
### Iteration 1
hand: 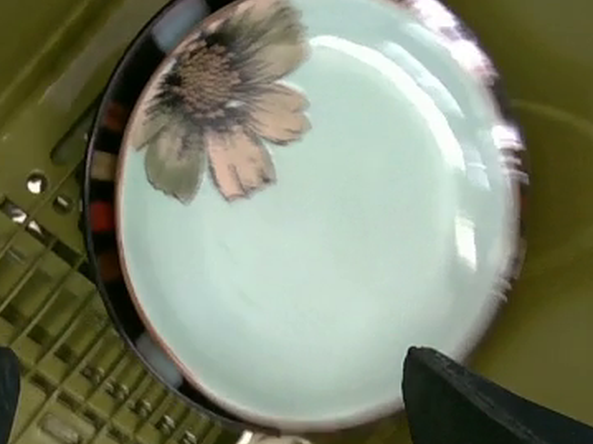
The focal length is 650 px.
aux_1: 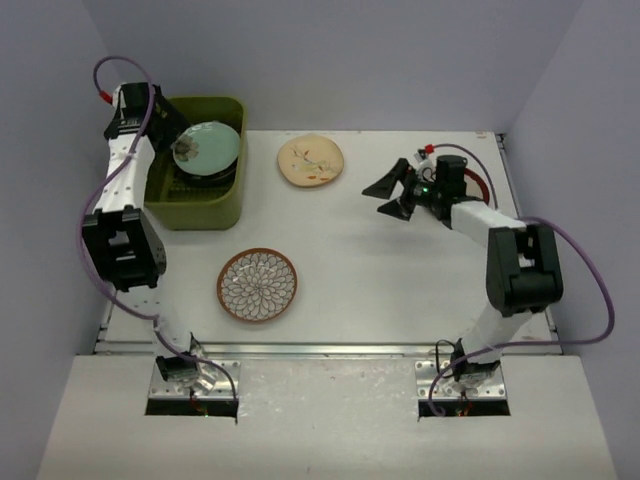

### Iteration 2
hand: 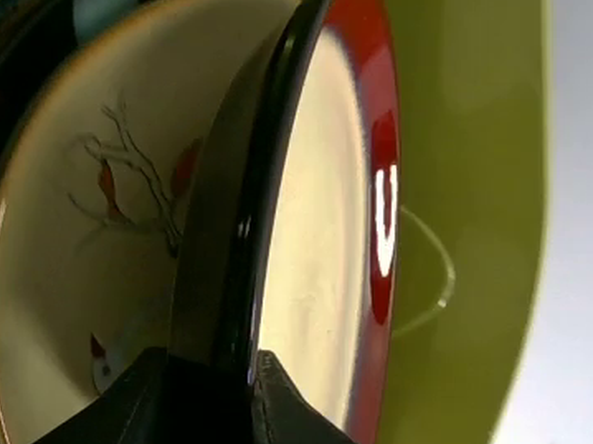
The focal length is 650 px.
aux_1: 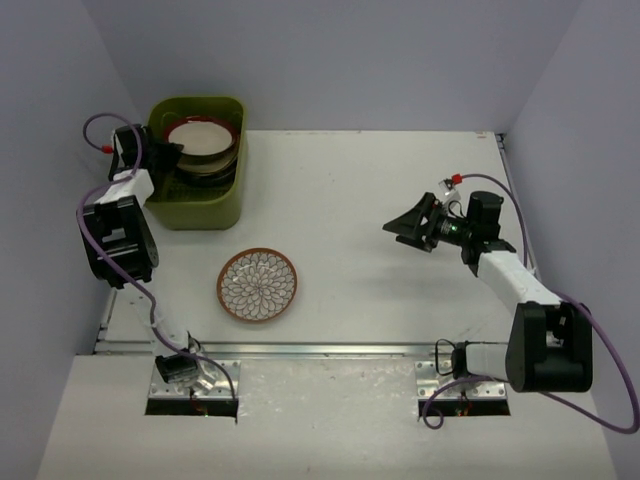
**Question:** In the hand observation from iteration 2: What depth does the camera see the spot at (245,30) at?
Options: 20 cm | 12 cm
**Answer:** 20 cm

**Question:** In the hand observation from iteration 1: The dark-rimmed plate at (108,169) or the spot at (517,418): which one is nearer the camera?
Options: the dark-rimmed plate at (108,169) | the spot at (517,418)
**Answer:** the spot at (517,418)

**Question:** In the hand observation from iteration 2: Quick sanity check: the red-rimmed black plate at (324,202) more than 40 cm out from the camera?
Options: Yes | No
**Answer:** No

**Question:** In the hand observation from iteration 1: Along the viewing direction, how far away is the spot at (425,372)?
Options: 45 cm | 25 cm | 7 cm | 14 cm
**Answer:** 14 cm

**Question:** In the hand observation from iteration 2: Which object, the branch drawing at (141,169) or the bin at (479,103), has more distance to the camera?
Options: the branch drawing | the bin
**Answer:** the bin

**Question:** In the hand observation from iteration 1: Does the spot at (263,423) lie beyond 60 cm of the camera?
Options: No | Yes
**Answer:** No

